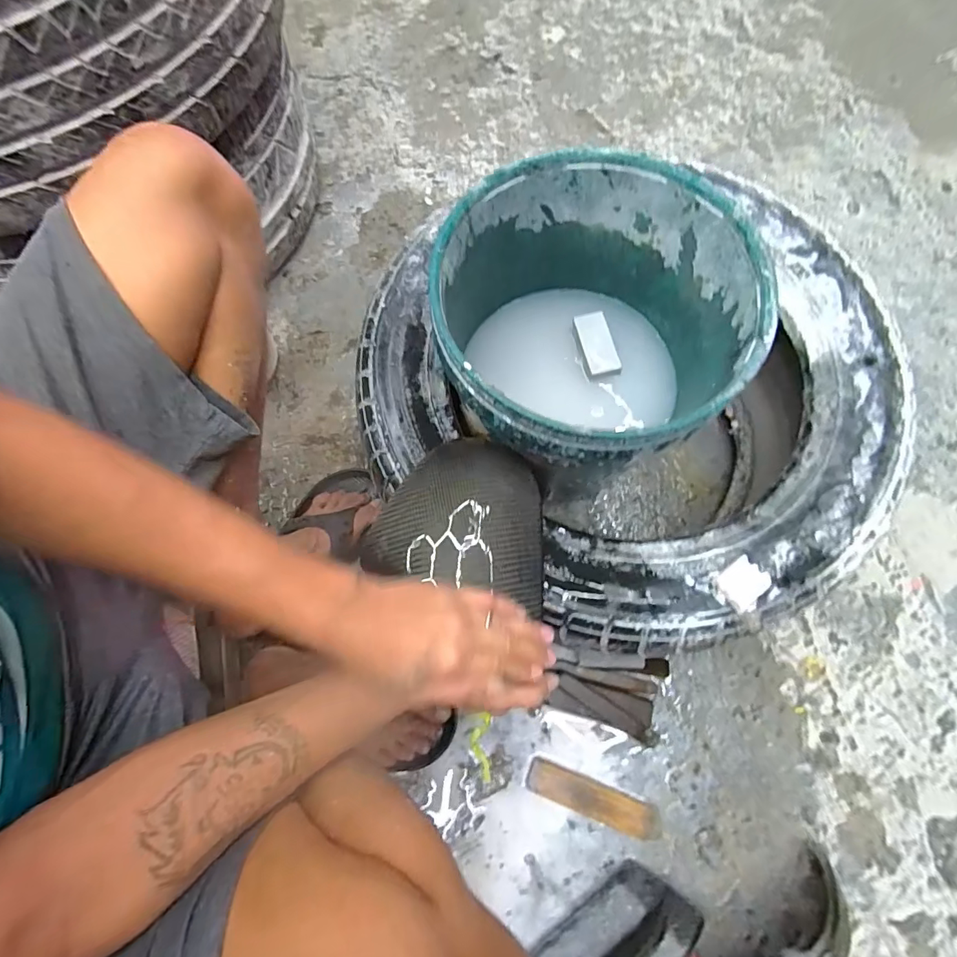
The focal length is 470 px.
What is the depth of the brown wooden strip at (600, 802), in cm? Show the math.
Opposite edges: (527, 770), (659, 829)
True size ≈ 17.8 cm
Apparent size = √((659 - 527)² + (829 - 770)²) = 145 px
Depth = focal length · true size / apparent size = 470 · 17.8 / 145 = 57.7 cm
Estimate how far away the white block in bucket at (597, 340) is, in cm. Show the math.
Opposite edges: (587, 313), (606, 377)
True size ≈ 8.4 cm
Apparent size = √((606 - 587)² + (377 - 313)²) = 67 px
Depth = focal length · true size / apparent size = 470 · 8.4 / 67 = 58.9 cm
